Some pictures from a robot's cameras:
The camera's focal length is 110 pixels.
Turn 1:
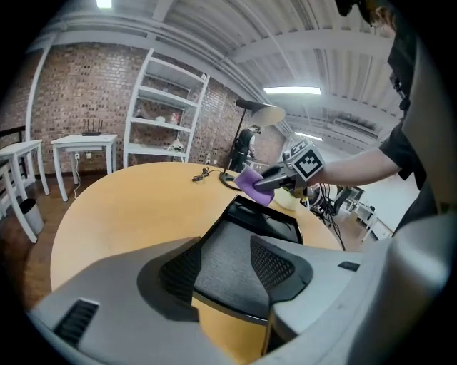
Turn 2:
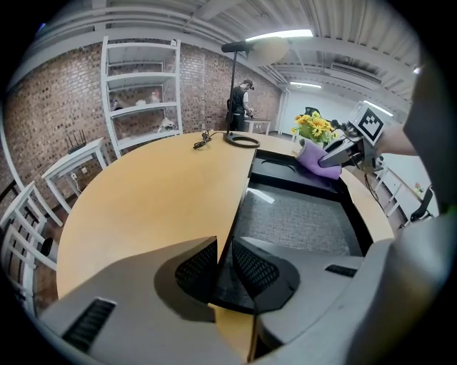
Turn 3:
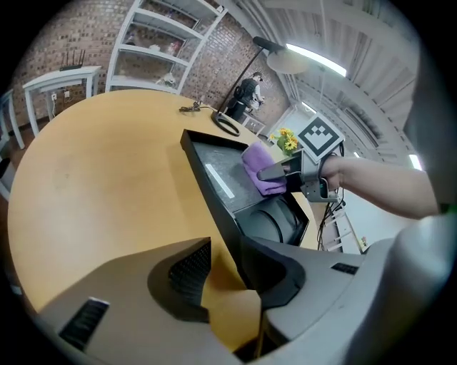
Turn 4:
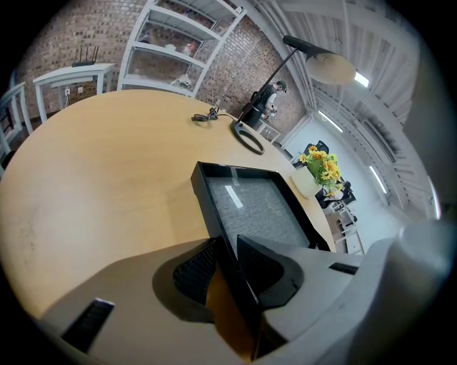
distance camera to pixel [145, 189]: 11.3cm
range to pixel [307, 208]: 34.2cm
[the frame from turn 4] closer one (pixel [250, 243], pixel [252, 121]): pixel [250, 243]
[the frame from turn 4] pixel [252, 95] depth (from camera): 212.0cm
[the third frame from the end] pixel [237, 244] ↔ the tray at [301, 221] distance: 12.8cm
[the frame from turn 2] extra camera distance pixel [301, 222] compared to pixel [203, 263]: 7.6cm
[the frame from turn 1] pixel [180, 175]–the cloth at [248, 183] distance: 35.7cm
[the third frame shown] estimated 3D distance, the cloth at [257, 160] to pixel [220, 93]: 279.0cm
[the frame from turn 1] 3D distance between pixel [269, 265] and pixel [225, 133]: 299.8cm
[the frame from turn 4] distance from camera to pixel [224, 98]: 202.2cm
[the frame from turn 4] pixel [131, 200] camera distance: 9.7cm
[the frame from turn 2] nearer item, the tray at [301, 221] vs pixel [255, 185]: the tray at [301, 221]
